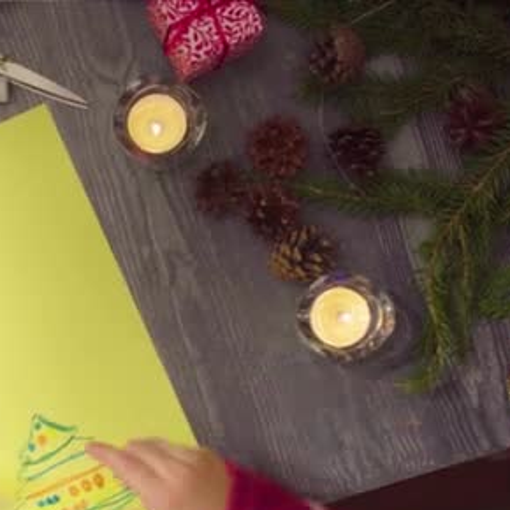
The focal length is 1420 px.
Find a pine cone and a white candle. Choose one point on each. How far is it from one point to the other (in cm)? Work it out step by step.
Pine cone: pixel (303, 255), depth ≈ 100.4 cm
White candle: pixel (340, 317), depth ≈ 99.8 cm
Offset across the image ≈ 5.0 cm
Depth offset = 100.4 - 99.8 = 0.6 cm
Total distance = sqrt(offset across the image^2 + depth offset^2) = sqrt(5.0^2 + 0.6^2) = 5.0 cm
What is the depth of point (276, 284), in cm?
102.2
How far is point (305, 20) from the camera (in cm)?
101.4
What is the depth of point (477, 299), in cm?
99.8
